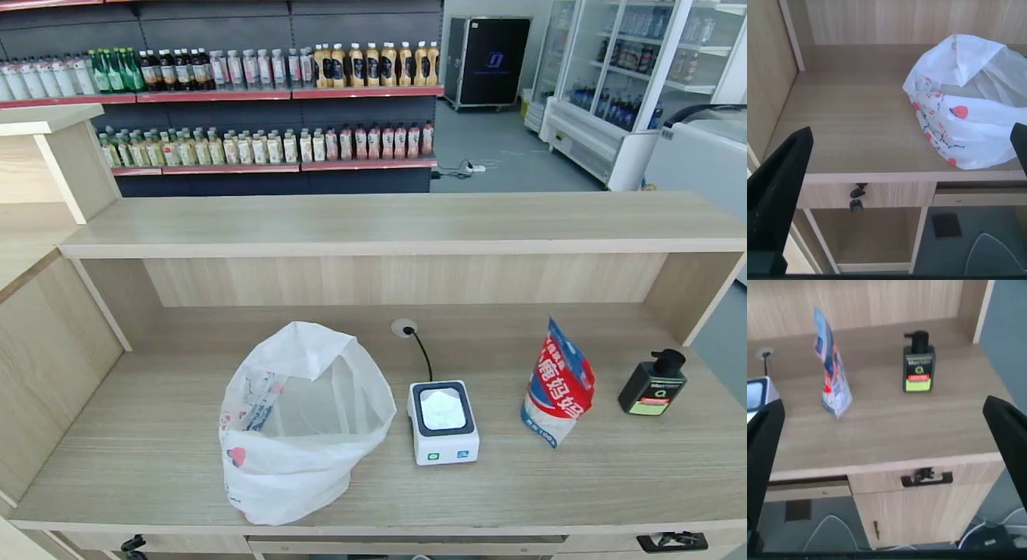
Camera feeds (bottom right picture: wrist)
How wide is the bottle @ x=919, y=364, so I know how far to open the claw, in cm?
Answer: 6.4 centimetres
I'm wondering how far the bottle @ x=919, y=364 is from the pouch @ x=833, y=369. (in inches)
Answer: 7.0 inches
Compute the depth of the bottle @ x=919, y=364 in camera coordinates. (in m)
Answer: 0.522 metres
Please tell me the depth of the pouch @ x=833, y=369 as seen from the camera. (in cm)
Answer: 46.9 centimetres
